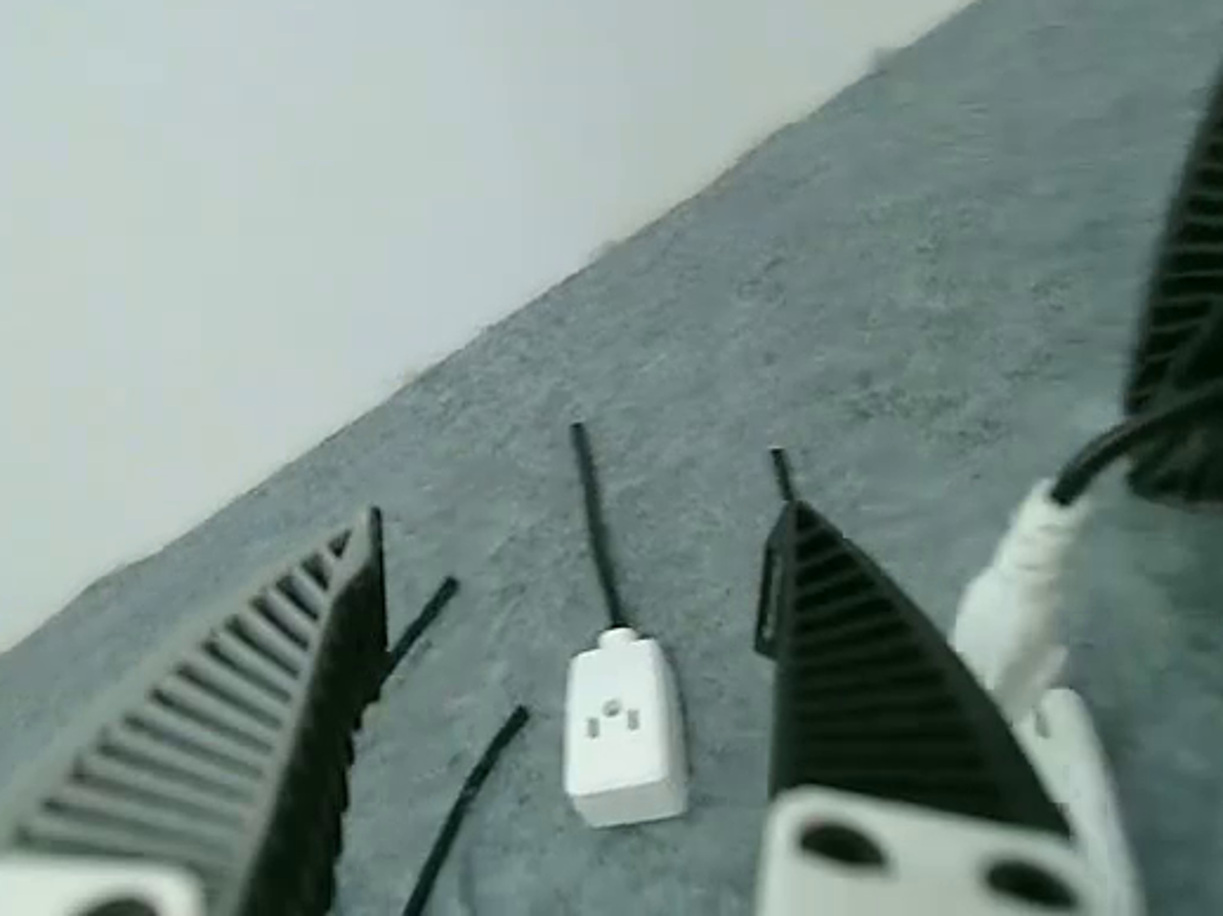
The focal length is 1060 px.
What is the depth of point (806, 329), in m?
0.433
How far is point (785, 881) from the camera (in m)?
0.072
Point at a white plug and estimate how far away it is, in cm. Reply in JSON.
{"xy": [626, 744], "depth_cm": 29.2}
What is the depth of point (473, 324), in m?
0.550
